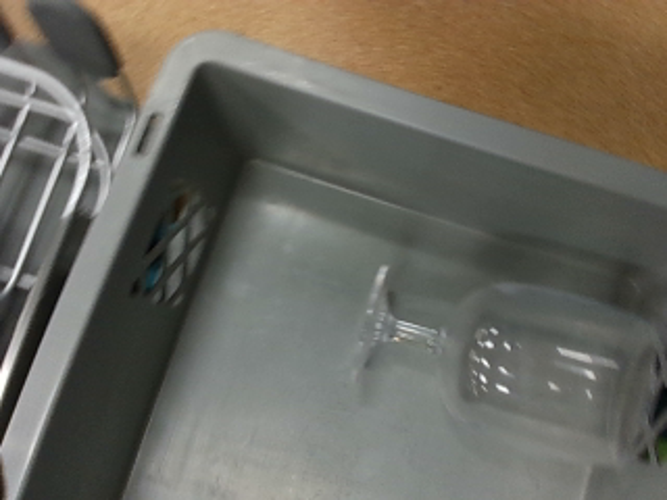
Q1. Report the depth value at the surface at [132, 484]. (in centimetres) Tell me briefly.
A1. 37.1 centimeters from the camera.

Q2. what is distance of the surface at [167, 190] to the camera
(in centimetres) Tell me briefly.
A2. Approximately 30.5 centimeters.

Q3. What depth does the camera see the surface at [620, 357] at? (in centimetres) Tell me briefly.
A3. Roughly 33.1 centimeters.

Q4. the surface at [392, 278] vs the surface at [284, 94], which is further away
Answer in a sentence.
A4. It would be the surface at [392, 278].

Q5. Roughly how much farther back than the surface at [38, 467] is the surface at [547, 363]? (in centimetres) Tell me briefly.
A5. About 5.6 centimeters further away.

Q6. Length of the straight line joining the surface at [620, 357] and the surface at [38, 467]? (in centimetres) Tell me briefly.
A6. Roughly 28.0 centimeters in a straight line.

